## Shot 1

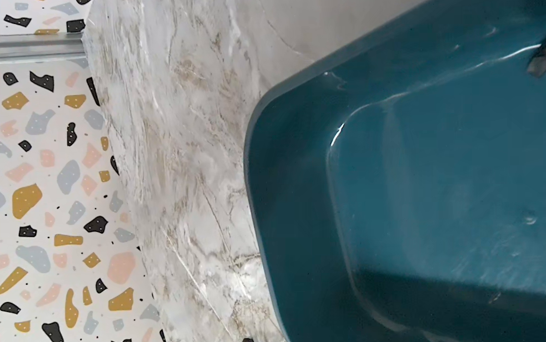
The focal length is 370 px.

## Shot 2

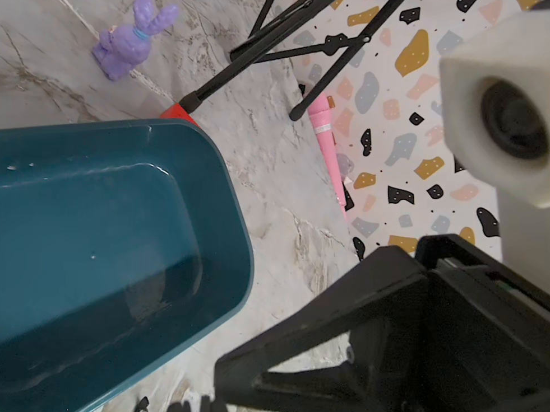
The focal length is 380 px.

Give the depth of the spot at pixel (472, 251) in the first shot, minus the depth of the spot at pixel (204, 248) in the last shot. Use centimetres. -17.0 centimeters
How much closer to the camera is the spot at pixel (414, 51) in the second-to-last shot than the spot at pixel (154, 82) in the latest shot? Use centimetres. 22.6 centimeters
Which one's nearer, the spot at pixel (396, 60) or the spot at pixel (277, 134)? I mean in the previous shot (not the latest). the spot at pixel (396, 60)
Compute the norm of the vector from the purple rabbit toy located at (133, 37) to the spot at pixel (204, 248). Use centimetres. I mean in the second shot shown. 19.0 centimeters
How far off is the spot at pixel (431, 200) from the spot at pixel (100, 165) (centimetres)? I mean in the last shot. 52.5 centimeters
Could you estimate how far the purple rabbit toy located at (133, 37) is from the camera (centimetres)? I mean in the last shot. 30.7 centimeters
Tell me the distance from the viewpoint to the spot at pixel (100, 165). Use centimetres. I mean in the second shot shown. 30.0 centimeters
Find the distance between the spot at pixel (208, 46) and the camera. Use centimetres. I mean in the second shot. 47.6 centimeters
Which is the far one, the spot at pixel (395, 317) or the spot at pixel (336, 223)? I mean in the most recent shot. the spot at pixel (336, 223)
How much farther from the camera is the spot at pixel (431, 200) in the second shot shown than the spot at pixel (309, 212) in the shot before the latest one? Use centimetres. 41.3 centimeters
